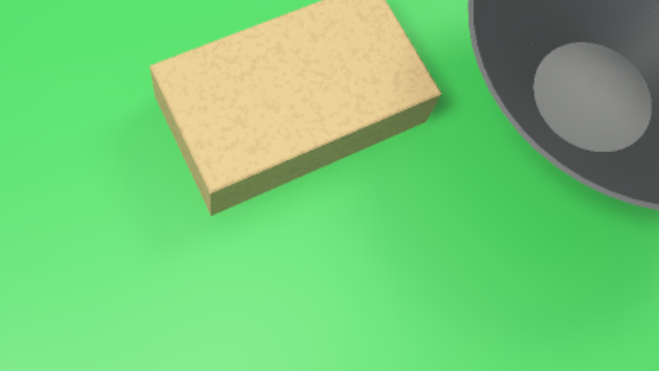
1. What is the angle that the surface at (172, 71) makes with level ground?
0 degrees
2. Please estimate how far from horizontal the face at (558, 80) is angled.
0 degrees
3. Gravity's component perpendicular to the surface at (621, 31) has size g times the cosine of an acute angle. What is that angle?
51 degrees
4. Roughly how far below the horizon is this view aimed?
69 degrees
